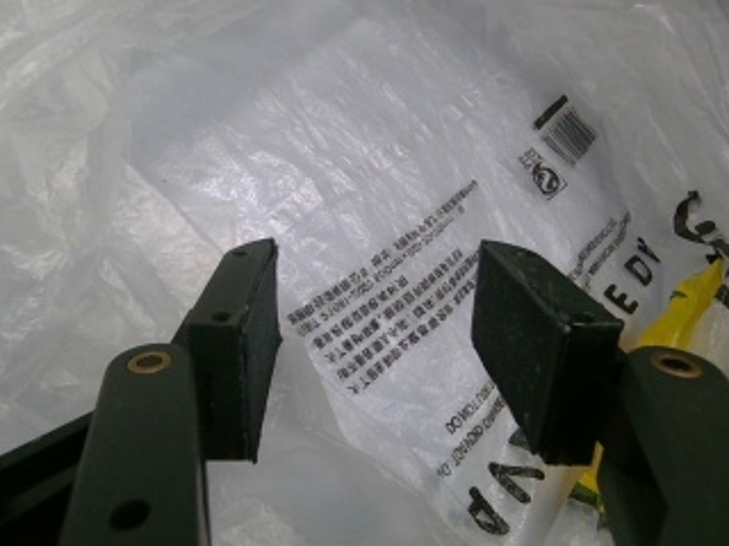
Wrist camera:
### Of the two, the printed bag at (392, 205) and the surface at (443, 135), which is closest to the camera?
the printed bag at (392, 205)

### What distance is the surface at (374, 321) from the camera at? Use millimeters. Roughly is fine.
147 mm

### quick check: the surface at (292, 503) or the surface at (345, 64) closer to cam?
the surface at (292, 503)

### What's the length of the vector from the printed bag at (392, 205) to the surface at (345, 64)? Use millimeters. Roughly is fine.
63 mm

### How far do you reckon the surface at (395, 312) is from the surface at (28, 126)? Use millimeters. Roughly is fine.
116 mm

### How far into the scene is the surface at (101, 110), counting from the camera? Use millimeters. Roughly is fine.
137 mm

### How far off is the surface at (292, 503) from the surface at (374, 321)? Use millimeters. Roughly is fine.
55 mm

